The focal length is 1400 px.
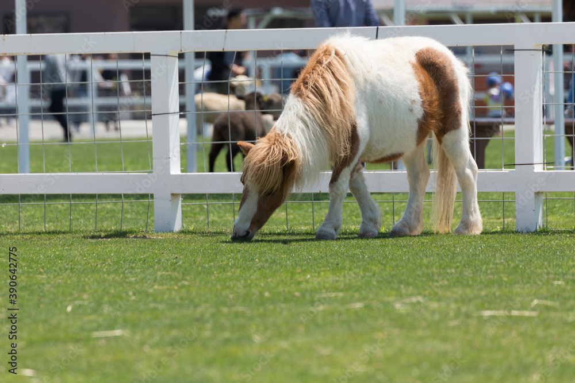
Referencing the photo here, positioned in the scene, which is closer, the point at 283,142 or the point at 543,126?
the point at 283,142

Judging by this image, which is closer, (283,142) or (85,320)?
(85,320)

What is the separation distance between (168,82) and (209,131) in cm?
2571

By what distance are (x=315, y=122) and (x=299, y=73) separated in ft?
6.33

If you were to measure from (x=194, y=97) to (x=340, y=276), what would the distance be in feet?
34.7

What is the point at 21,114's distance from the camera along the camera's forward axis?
35.8 feet

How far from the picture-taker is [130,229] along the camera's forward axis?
10.5 m

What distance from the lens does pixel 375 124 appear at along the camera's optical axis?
8906 mm

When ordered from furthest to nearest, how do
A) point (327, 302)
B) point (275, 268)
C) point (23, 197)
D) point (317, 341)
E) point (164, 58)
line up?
point (23, 197)
point (164, 58)
point (275, 268)
point (327, 302)
point (317, 341)

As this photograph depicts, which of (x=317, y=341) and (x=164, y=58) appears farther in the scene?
(x=164, y=58)

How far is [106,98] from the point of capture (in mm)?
36094

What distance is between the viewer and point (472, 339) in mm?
4492

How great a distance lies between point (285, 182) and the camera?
27.1 ft

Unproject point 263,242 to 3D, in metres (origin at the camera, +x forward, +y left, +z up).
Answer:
(8.66, 0.15, -0.32)

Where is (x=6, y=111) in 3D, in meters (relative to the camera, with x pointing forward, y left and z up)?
(38.78, 7.78, 2.23)

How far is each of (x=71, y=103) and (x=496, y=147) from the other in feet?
47.2

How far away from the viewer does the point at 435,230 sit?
9.88 metres

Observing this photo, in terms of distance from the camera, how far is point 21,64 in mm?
14805

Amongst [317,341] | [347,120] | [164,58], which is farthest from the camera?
[164,58]

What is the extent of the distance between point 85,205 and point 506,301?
27.6ft

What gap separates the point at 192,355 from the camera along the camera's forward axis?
430cm

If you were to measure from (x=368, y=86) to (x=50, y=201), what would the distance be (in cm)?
587

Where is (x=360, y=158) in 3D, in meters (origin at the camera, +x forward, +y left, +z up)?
(9.11, -0.47, 0.21)
